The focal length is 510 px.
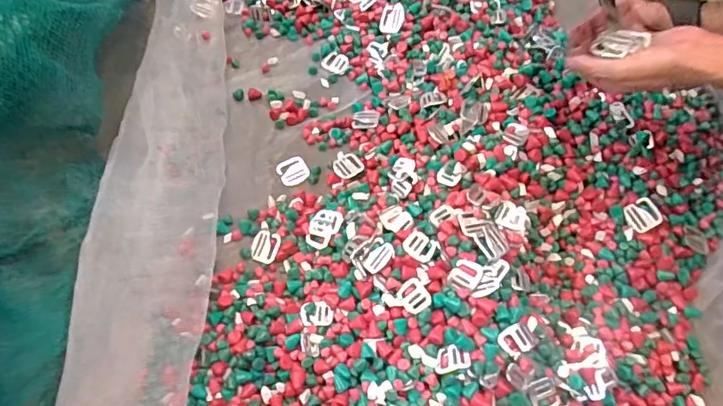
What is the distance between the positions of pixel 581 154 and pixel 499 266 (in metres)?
0.183

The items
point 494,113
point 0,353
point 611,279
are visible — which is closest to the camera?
point 0,353

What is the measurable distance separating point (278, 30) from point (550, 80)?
0.360 m

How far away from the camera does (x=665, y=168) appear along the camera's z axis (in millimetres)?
599

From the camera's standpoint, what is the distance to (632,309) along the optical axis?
538mm

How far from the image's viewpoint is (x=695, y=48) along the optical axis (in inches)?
18.49

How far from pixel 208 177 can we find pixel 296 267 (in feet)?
0.440

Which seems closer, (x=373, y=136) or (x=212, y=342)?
(x=212, y=342)

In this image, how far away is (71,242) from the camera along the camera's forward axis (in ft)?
1.716

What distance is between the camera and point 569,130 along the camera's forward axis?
594 millimetres

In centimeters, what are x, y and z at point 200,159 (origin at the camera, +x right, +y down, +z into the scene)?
(-17.0, -4.6, 53.9)

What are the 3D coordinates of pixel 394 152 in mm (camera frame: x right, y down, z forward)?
(39, -60, 614)

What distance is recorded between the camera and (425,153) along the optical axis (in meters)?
0.598

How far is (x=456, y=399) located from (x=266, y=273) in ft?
0.761

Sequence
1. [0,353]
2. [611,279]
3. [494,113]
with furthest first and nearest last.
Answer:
1. [494,113]
2. [611,279]
3. [0,353]

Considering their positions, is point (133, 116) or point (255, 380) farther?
point (133, 116)

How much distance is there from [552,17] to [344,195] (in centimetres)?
40.5

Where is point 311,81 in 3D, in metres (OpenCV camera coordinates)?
(-0.065, -0.159, 0.671)

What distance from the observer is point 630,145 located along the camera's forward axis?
0.597 m

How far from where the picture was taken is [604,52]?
1.695 ft

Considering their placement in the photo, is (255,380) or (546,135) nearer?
(255,380)

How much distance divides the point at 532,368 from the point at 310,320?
215 mm

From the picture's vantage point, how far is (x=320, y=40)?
69.4 cm
